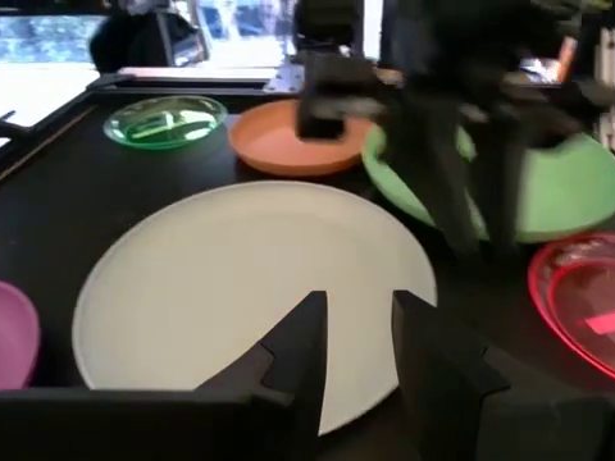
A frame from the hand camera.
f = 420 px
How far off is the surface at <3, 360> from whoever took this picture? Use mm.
297
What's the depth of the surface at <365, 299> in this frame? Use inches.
12.6
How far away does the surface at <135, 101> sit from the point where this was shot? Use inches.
25.7
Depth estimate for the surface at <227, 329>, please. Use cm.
30.6
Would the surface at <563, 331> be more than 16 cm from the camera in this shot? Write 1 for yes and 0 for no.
1
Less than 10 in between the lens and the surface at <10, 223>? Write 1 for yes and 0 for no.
0
